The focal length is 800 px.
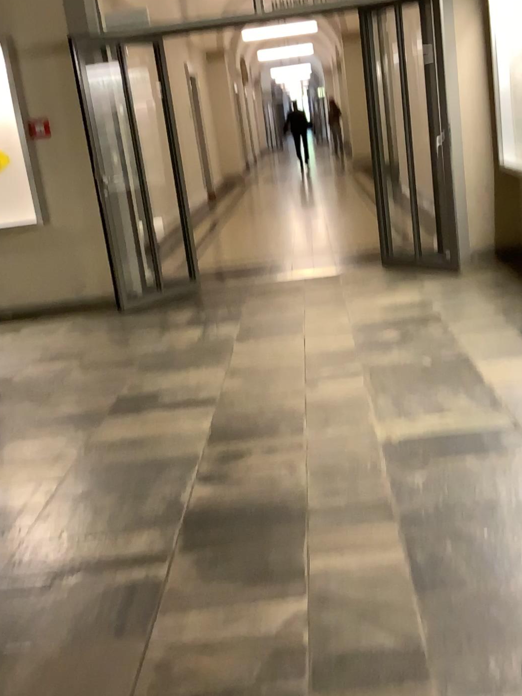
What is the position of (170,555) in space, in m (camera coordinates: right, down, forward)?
(-0.30, 0.69, 2.74)

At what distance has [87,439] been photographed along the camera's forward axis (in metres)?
3.88

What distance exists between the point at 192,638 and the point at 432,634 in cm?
66

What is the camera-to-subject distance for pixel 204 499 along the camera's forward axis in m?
3.10

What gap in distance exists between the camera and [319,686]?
79.3 inches

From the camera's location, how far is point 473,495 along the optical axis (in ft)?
9.30

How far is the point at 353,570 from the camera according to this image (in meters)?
2.49

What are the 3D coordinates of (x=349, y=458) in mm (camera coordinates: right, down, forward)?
(361, 445, 3270)

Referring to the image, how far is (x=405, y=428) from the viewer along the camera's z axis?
3.49 meters

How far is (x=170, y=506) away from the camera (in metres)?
3.09

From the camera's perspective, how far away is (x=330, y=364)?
4.44 metres

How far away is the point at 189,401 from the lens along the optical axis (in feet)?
13.7

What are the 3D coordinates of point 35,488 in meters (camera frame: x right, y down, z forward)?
(-0.94, 0.58, 3.42)
